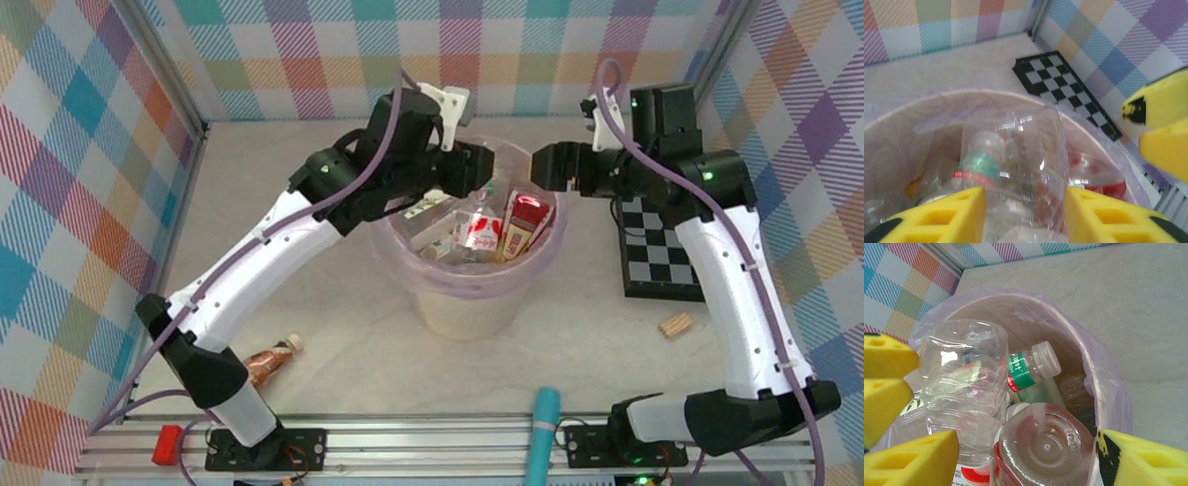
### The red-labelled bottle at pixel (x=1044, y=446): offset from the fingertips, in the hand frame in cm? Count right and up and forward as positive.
(1, -4, 3)

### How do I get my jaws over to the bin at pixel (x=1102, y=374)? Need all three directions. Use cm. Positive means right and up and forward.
(5, 0, 6)

